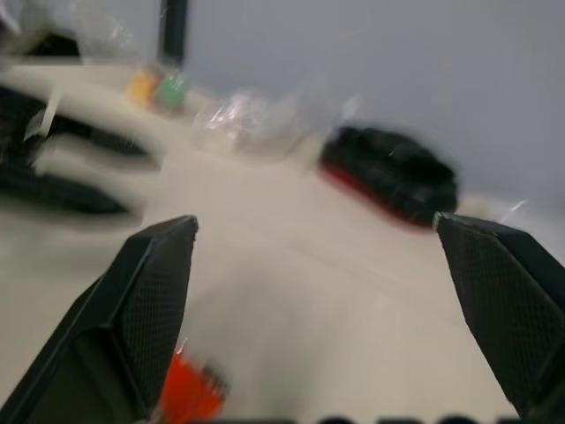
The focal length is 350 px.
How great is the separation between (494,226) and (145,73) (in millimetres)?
631

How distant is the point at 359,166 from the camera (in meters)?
0.474

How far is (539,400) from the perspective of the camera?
0.061 m

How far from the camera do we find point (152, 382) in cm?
6.9

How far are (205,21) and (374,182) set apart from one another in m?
0.618

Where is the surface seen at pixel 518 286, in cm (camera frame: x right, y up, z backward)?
(4.5, -1.4, -6.5)

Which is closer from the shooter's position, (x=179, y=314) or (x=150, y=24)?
(x=179, y=314)

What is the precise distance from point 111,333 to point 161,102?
590mm

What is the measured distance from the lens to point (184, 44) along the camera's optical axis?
838 mm

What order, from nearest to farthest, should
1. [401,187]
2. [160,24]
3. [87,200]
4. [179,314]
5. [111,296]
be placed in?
[111,296], [179,314], [87,200], [401,187], [160,24]

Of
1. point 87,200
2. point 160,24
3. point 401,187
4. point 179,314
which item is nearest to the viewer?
point 179,314

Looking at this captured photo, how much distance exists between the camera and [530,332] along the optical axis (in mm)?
62

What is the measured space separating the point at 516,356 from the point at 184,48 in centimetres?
93.2

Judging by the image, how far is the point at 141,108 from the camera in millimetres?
622

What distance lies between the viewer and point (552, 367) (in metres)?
0.060

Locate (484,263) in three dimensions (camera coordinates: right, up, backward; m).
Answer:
(0.045, -0.011, -0.076)

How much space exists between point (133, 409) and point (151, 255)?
29 millimetres

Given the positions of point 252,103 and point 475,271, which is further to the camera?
point 252,103

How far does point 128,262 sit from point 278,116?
20.35 inches

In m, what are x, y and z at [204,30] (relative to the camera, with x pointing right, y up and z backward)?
(-0.175, 0.430, -0.819)

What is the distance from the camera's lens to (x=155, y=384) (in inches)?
2.77

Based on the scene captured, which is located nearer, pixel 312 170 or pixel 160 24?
pixel 312 170

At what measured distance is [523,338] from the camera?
6.4cm
